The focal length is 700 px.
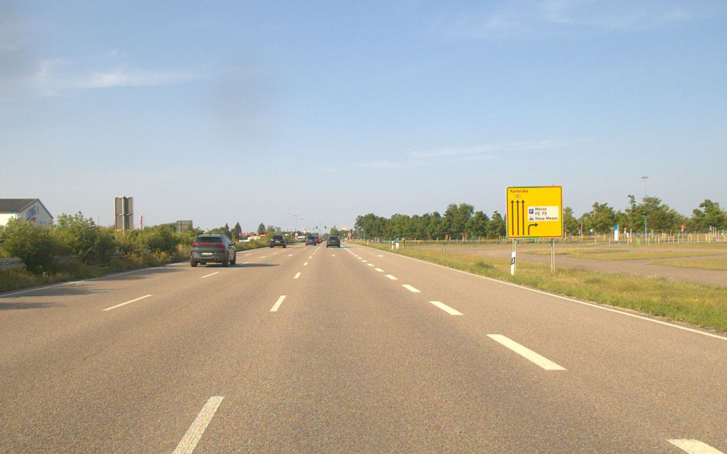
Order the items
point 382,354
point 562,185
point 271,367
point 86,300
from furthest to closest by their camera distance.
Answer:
point 562,185 → point 86,300 → point 382,354 → point 271,367

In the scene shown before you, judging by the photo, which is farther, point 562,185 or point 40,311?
point 562,185

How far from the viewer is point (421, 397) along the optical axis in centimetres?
685

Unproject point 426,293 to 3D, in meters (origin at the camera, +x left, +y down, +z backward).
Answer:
(-1.78, 1.78, -19.80)

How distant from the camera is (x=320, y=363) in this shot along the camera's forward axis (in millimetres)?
8766

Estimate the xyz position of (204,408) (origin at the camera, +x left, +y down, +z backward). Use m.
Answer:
(1.44, 1.57, -6.37)

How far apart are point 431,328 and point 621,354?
3531mm

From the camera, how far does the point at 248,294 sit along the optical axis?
18.9 metres

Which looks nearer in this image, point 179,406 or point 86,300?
point 179,406

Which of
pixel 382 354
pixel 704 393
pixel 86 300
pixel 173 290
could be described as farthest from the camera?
pixel 173 290

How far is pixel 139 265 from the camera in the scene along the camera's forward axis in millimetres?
33152

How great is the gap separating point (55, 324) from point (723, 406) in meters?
10.6

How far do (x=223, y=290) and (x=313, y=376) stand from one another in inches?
514

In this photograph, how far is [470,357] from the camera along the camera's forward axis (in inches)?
362

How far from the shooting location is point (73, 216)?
2922 cm

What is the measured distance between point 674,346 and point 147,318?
9.26 meters

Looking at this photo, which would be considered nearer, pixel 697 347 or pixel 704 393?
pixel 704 393

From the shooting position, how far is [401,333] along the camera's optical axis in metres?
11.4

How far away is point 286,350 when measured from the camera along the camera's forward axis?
9695 mm

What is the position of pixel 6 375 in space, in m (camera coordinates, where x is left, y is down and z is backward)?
(3.98, 1.58, -7.83)

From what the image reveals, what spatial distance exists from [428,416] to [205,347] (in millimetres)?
4754

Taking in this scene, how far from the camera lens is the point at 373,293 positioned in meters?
19.5

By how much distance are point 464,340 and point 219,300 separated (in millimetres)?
8355
